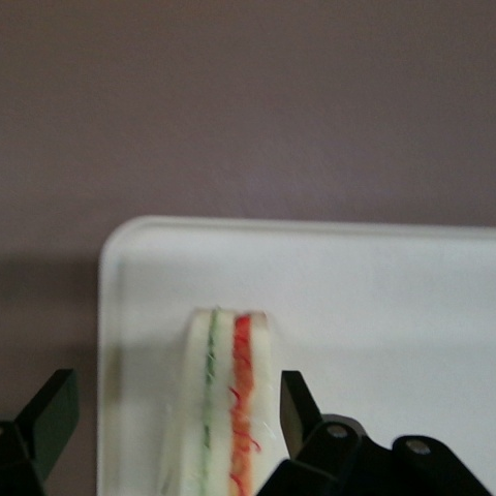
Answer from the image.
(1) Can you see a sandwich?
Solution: yes
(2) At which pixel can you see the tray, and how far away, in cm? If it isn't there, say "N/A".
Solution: (395, 300), 28.0 centimetres
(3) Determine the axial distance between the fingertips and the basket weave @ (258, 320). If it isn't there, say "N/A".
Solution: N/A
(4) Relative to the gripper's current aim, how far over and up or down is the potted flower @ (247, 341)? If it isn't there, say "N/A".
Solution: N/A
